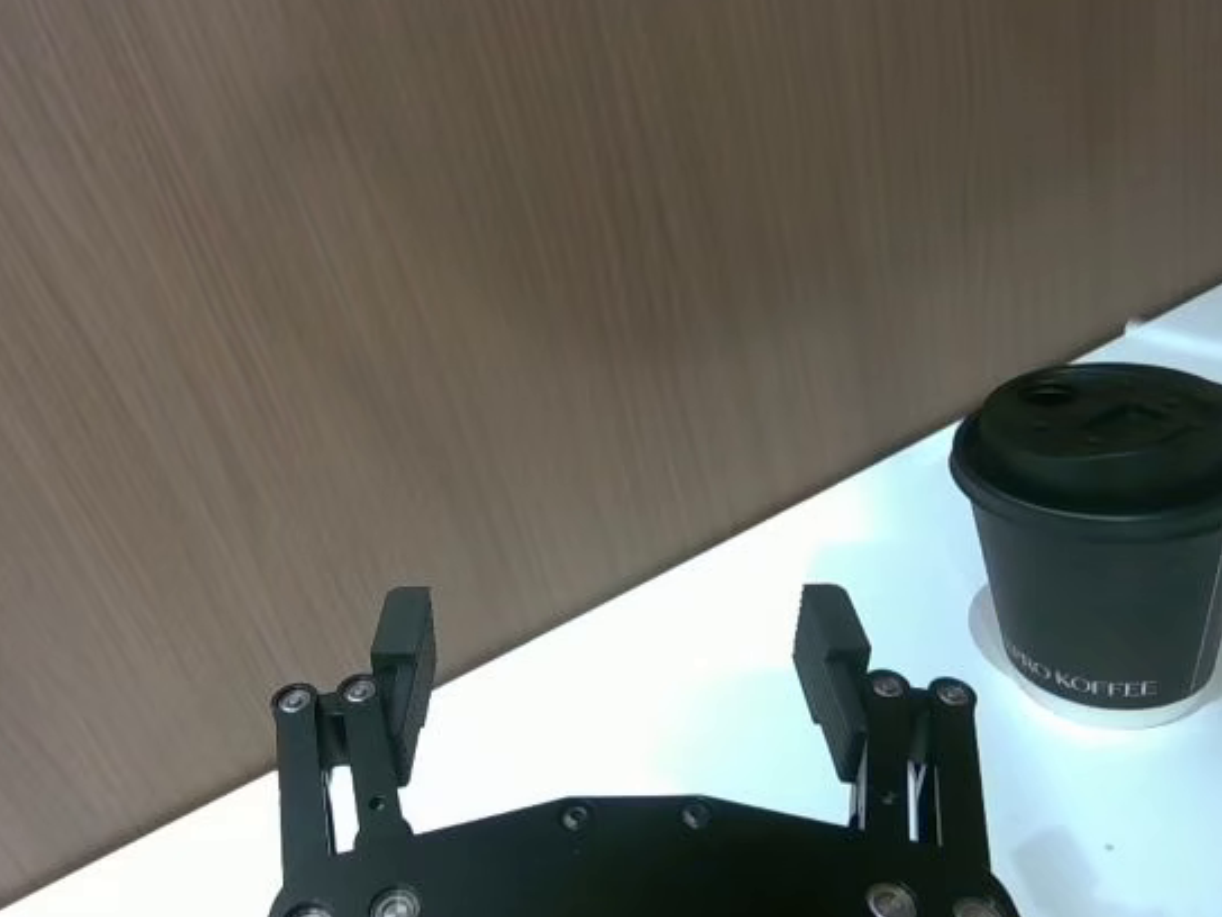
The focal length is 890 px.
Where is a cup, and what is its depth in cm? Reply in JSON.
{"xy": [1117, 479], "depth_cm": 25.4}
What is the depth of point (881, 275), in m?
0.458
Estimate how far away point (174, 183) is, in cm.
31.0
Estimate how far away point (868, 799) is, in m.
0.142
